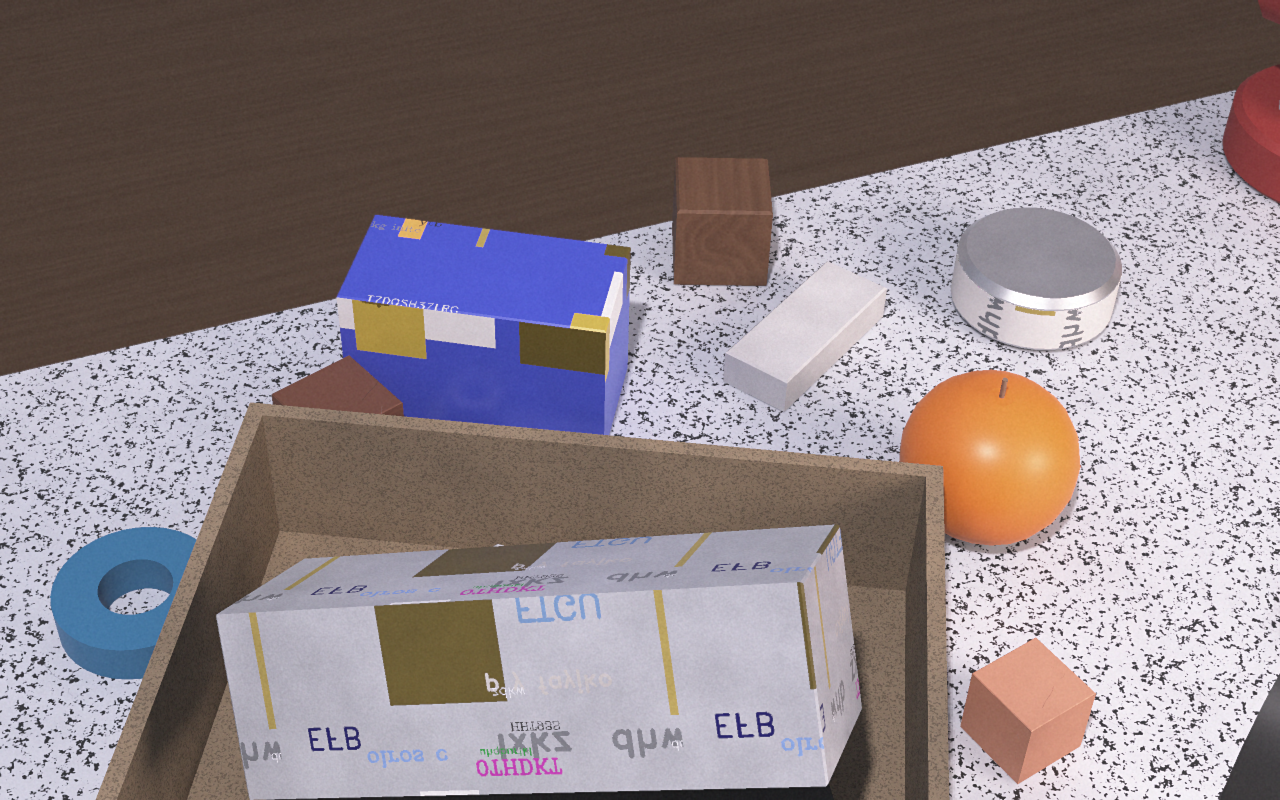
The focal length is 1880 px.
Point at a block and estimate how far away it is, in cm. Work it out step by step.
Location: (721, 221)
Edge pixels: (721, 284), (723, 158)
Size in the image = sqrt((723 - 721)^2 + (284 - 158)^2) = 126 px
Real size: about 6.7 cm
Distance from the camera = focal length * real size / size in the image = 1880 * 6.7 / 126 = 100.0 cm
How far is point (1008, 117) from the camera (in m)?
2.52
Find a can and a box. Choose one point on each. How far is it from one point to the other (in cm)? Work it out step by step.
Can: pixel (1035, 279), depth: about 95.7 cm
Box: pixel (490, 324), depth: about 86.0 cm
Offset in the image plane: about 27.2 cm
Depth offset = 95.7 - 86.0 = 9.7 cm
Total distance = sqrt(offset in the image plane^2 + depth offset^2) = sqrt(27.2^2 + 9.7^2) = 28.9 cm
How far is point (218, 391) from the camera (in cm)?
93.1
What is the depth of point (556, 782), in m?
0.63
